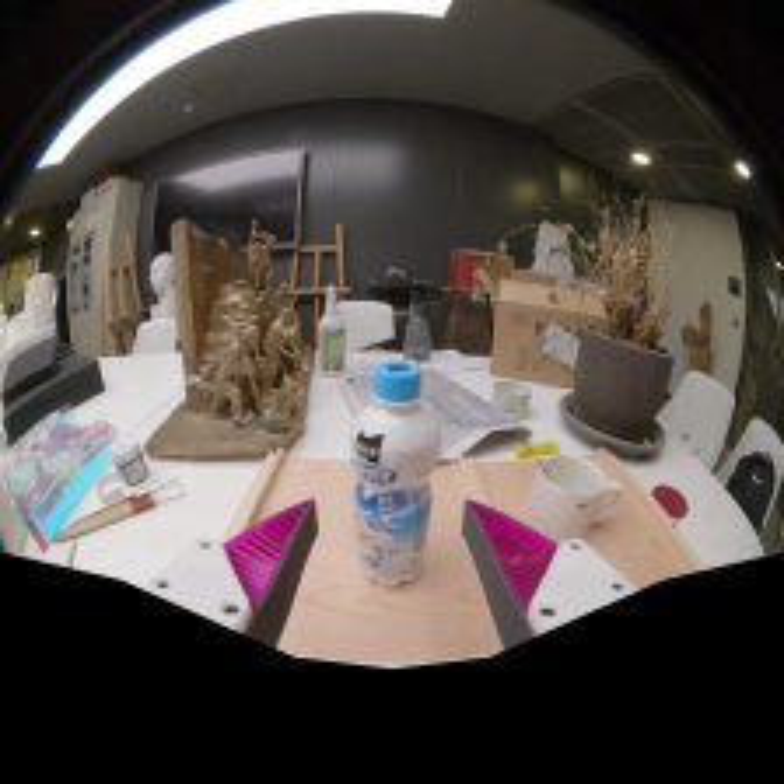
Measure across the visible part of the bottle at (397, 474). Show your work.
Physical span ≈ 4.7 cm
Edges: (358, 474), (428, 474)
Span in the image = 428 - 358 = 70 px
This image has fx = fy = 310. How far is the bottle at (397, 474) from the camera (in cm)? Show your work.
Distance from the camera = focal length * physical span / span in the image = 310 * 4.7 / 70 = 20.8 cm
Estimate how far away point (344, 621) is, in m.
0.208
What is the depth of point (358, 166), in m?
1.962
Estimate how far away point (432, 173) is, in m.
2.034
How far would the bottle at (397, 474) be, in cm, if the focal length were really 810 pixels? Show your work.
Distance from the camera = focal length * physical span / span in the image = 810 * 4.7 / 70 = 54.4 cm
